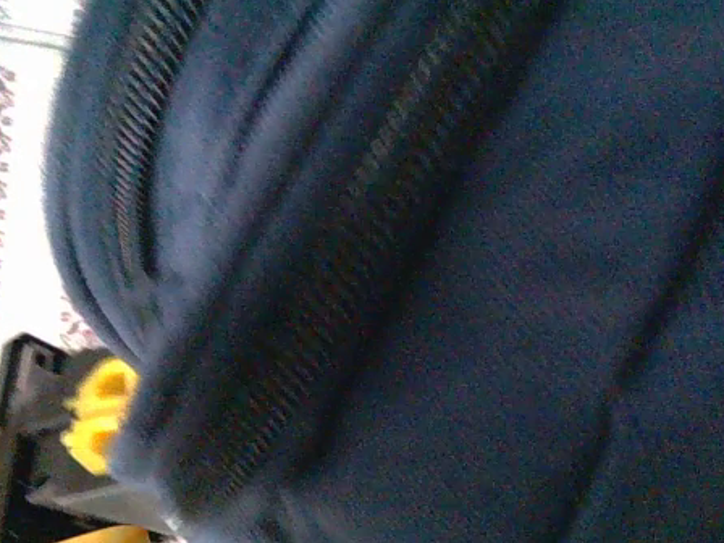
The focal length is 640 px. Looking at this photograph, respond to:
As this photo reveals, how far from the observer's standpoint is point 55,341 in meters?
0.75

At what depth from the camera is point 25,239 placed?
0.76m

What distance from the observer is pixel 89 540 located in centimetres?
8.2

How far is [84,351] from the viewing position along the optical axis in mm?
213

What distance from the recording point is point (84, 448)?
0.18 m

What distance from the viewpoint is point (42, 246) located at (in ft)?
2.52

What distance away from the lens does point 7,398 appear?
21.5 cm
